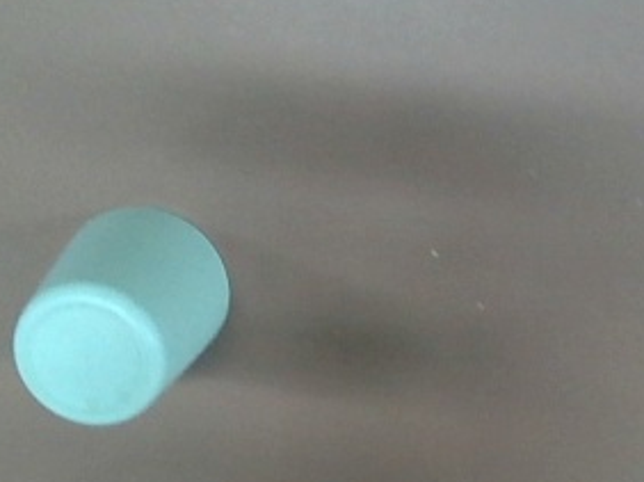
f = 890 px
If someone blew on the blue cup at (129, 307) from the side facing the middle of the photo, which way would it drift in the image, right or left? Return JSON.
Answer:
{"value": "left"}
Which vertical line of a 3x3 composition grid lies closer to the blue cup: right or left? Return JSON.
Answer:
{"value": "left"}
